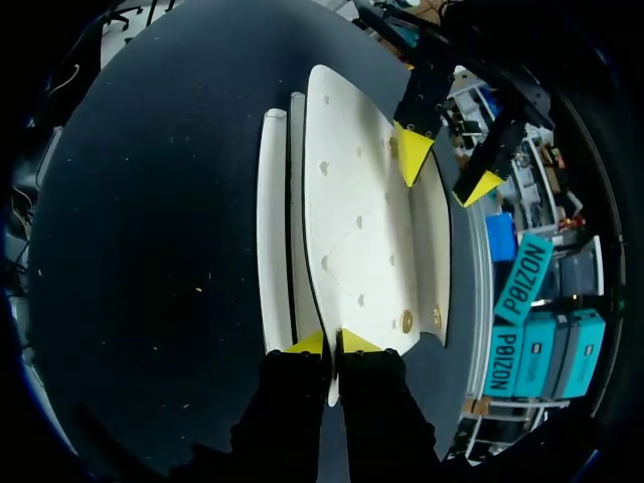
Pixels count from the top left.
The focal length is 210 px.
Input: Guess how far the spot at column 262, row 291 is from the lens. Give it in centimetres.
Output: about 12.9 cm
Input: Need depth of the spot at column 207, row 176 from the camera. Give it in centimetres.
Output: about 11.1 cm
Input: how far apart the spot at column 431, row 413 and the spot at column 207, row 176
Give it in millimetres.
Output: about 436 mm
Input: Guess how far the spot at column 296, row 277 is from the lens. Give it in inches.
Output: about 5.4 in
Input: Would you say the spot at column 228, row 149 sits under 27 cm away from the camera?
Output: yes
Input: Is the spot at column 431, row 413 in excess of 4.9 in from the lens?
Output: yes
